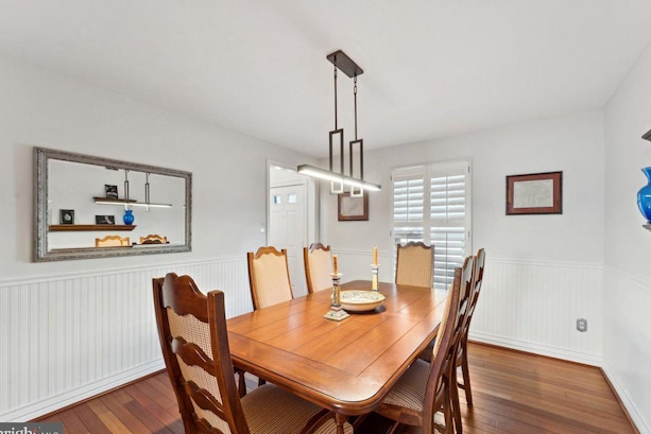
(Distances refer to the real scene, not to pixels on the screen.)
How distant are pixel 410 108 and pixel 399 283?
1.71m

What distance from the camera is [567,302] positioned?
284 cm

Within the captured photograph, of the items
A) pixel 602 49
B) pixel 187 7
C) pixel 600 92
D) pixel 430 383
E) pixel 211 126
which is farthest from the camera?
pixel 211 126

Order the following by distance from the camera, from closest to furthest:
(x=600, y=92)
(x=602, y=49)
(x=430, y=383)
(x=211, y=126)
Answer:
(x=430, y=383) → (x=602, y=49) → (x=600, y=92) → (x=211, y=126)

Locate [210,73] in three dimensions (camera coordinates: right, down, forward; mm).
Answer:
(-822, -1027, 2160)

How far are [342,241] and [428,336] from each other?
2.93m

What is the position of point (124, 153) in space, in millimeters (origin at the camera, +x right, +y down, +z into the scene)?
(-1677, -531, 2519)

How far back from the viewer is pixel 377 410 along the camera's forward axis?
1.42m

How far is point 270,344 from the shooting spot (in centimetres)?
139

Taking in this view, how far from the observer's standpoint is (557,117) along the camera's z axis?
2912mm

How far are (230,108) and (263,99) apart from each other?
411 mm

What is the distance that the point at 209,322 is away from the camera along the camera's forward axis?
88 cm

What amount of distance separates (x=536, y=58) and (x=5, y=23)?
3.13 metres

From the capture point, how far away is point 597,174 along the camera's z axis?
107 inches

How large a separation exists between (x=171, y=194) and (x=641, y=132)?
3.61 meters

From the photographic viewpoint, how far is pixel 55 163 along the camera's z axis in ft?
7.10

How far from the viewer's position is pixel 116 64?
80.6 inches

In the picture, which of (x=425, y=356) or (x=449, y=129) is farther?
(x=449, y=129)

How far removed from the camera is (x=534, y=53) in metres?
1.87

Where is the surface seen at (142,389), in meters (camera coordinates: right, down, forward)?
(-1.47, 1.39, 2.40)

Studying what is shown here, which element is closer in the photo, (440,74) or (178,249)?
(440,74)

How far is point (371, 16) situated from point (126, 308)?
2.80 meters

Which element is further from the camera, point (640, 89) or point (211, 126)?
point (211, 126)
